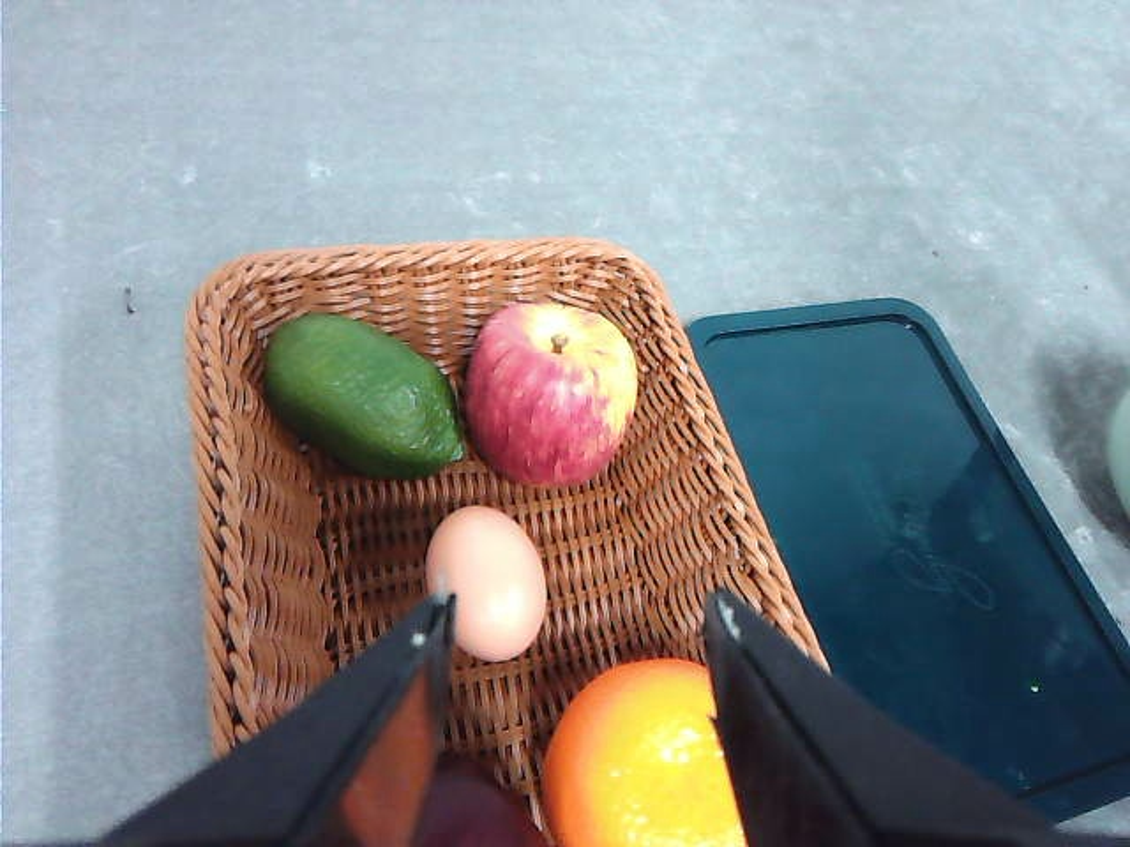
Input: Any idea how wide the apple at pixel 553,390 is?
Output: Around 6.8 cm, I'd say.
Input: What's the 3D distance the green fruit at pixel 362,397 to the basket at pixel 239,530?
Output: About 6.6 cm.
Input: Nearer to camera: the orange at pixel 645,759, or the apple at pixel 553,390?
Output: The orange is the nearer one.
